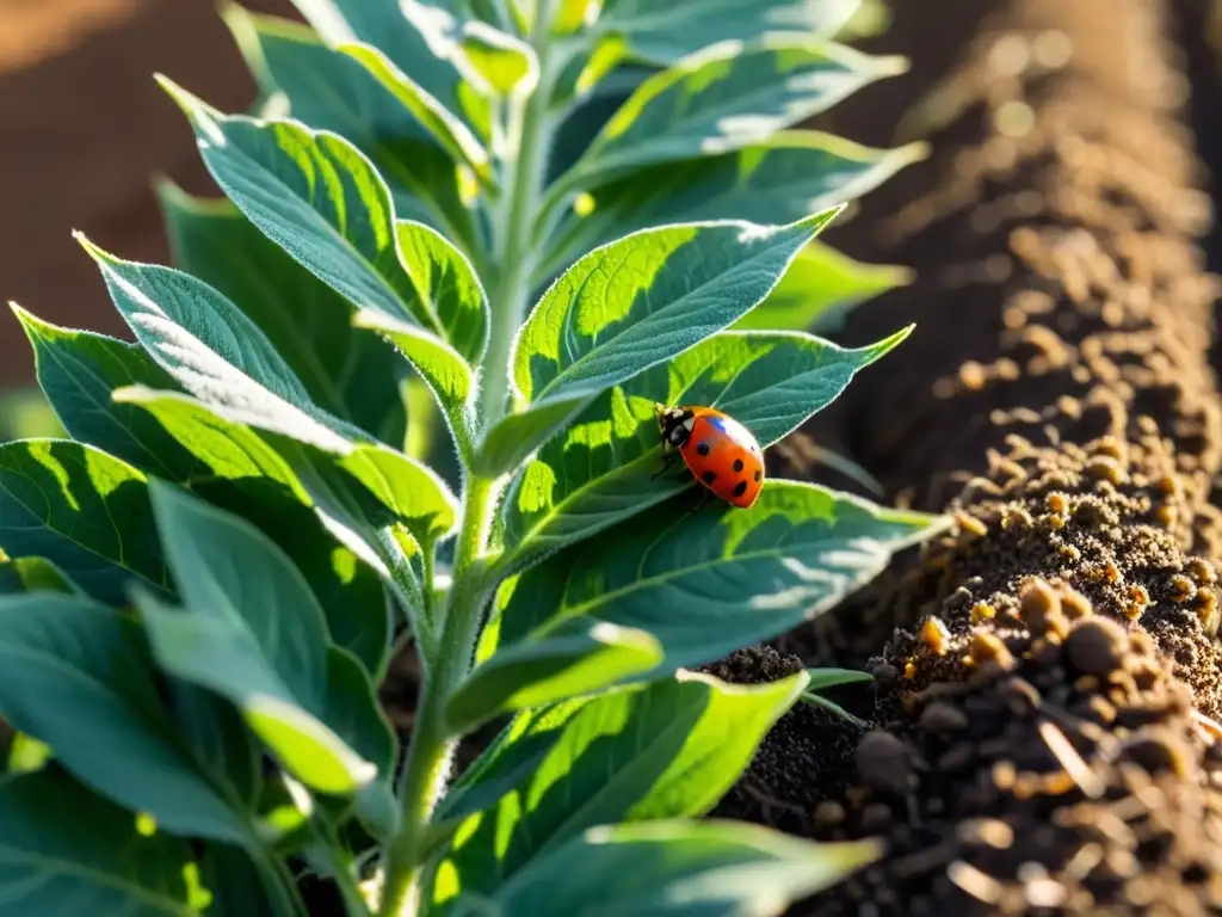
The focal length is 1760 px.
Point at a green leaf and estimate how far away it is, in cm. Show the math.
Pixel: (715, 572)
Edge pixels: (503, 613), (946, 521)
Size in the image = sqrt((946 - 503)**2 + (613 - 521)**2) = 452 px
Actual size ~ 2.4 cm
Depth = focal length * actual size / size in the image = 1760 * 2.4 / 452 = 9.3 cm
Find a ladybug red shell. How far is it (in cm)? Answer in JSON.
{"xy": [714, 451], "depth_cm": 9.8}
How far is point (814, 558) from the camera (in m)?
0.093
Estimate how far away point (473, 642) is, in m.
0.101
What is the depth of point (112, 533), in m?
0.102
